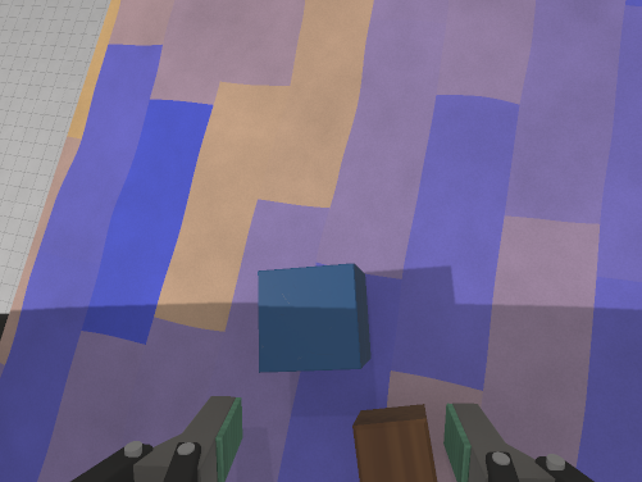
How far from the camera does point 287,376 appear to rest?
0.165m

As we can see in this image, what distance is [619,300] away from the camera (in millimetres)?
142

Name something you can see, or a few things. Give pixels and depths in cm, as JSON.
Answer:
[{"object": "block", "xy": [313, 318], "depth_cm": 13.2}]

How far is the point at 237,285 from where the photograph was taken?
7.01 inches

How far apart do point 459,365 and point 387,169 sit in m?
0.088

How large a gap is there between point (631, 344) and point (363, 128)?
137 mm

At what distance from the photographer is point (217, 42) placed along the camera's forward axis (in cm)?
20.7

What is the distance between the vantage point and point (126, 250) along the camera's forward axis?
0.195 meters

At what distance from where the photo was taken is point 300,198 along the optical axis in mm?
179

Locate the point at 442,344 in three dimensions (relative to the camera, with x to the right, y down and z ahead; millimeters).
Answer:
(49, 41, 153)

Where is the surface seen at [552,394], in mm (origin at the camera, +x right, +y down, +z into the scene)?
(87, 57, 141)

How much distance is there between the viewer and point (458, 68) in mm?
174

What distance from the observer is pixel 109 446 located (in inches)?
6.96
